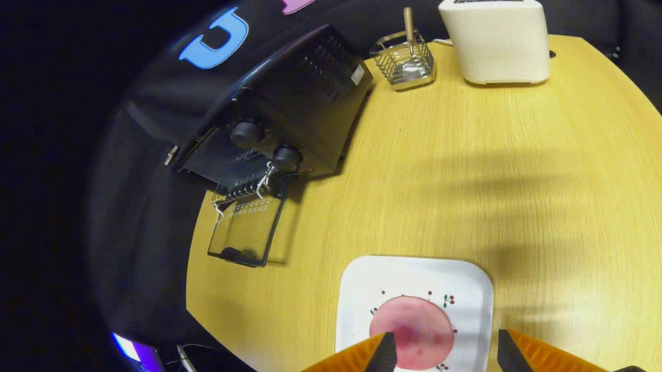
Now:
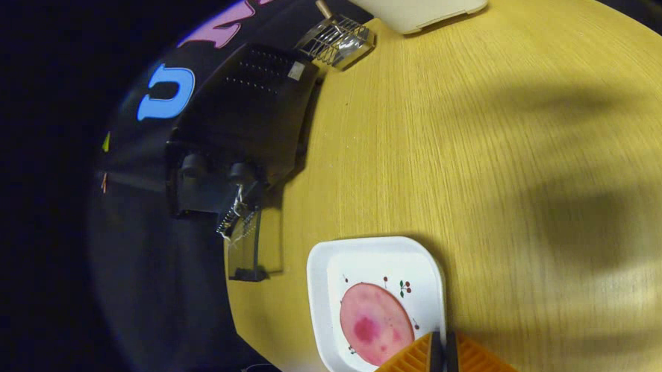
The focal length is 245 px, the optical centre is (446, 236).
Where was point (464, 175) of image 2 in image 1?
[503, 225]
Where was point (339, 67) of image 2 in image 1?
[396, 87]
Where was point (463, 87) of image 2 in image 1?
[514, 157]
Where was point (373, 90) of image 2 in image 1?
[432, 128]
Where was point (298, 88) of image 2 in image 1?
[351, 91]
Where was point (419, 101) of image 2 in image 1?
[476, 156]
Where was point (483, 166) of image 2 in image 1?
[518, 222]
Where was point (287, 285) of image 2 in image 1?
[289, 279]
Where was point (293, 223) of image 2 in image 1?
[314, 222]
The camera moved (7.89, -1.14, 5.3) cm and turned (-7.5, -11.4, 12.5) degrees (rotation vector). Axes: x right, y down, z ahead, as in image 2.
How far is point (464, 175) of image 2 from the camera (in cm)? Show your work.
In image 1: (503, 225)
Lens distortion: too large to triangulate
Estimated depth ≈ 15.7 cm
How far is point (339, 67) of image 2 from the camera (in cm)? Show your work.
In image 1: (396, 87)
Lens distortion: too large to triangulate
Estimated depth ≈ 26.4 cm
